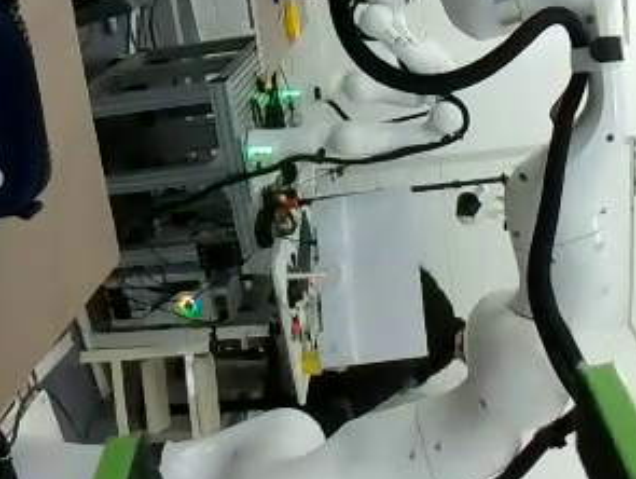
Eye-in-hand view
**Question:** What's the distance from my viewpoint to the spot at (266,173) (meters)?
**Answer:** 2.724 meters

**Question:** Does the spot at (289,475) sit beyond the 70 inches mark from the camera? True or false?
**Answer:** false

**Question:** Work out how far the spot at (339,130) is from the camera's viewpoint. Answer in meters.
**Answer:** 2.927 meters

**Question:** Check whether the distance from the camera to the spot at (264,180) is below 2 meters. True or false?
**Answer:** false

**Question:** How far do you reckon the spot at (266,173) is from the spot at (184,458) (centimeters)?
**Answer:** 189.7 centimeters

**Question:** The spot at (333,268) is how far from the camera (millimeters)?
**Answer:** 2597 millimeters

